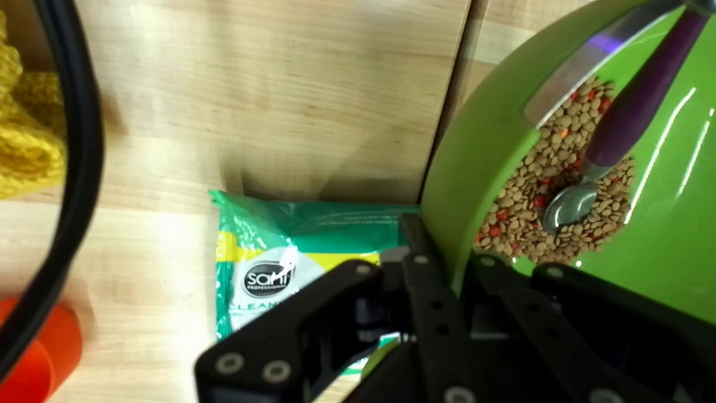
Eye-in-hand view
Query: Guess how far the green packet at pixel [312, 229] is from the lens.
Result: Approximately 27 cm
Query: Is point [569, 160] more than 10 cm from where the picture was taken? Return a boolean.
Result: True
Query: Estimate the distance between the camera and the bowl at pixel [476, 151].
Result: Approximately 13 cm
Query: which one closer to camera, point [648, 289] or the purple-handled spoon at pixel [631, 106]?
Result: The purple-handled spoon at pixel [631, 106]
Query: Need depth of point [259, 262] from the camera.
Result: Approximately 27 cm
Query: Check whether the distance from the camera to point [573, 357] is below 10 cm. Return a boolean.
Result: True
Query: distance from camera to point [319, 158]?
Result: Approximately 30 cm
